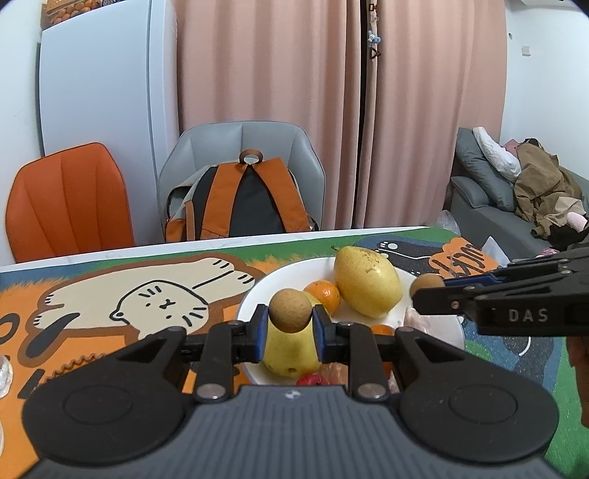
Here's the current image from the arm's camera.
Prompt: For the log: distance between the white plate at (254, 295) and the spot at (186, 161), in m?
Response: 0.602 m.

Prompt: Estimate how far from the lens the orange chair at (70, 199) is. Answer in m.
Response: 0.699 m.

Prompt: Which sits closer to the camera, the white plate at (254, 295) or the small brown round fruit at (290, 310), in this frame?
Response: The small brown round fruit.

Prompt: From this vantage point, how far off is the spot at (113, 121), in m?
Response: 0.741 m.

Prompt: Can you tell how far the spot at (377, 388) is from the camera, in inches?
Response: 2.4 in.

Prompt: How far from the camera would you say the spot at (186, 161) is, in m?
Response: 0.714 m.

